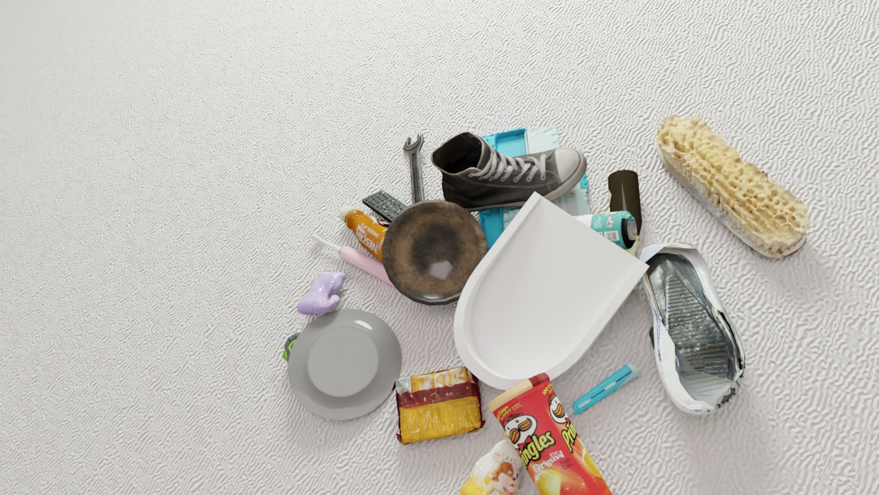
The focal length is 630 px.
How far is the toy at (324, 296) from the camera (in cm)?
104.8
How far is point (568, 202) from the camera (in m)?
1.017
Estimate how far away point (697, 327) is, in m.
0.810
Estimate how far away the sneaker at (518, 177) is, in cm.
97.7
